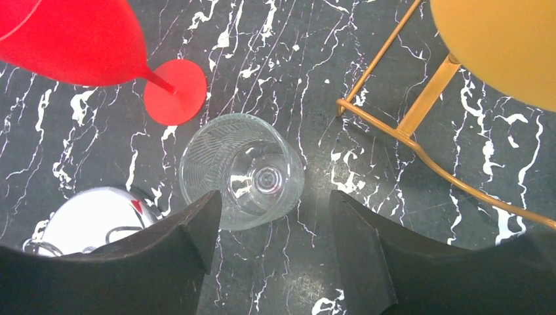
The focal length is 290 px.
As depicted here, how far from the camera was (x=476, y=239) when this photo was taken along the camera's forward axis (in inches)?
9.12

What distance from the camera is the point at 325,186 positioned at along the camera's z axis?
0.860 feet

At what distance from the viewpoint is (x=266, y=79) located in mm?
288

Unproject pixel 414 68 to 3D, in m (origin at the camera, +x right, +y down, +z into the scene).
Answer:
(0.126, -0.085, 0.261)

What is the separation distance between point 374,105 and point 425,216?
0.353 ft

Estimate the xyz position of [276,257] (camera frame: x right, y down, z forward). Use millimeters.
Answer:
(-2, 90, 262)

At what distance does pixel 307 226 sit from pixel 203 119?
0.495ft

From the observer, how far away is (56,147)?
32.9cm

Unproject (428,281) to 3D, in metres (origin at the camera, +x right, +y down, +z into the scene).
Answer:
(0.034, 0.028, 0.065)

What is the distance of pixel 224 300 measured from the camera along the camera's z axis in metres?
0.266

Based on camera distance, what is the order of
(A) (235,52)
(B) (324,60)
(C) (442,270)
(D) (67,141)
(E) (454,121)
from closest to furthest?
(C) (442,270)
(E) (454,121)
(B) (324,60)
(A) (235,52)
(D) (67,141)

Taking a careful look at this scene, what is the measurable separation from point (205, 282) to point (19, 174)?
0.265m

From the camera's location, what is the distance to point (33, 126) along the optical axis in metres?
0.341

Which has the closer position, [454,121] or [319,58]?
[454,121]

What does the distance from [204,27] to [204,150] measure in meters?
0.195

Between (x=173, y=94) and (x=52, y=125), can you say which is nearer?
(x=173, y=94)

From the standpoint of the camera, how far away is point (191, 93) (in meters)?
0.300

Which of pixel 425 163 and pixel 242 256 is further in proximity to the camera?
pixel 242 256

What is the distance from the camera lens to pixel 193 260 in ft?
0.362

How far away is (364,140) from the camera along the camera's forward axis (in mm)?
261

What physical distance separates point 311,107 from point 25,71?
1.197 feet

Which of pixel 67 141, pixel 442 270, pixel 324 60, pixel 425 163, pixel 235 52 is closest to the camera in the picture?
pixel 442 270

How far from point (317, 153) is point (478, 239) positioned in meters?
0.151
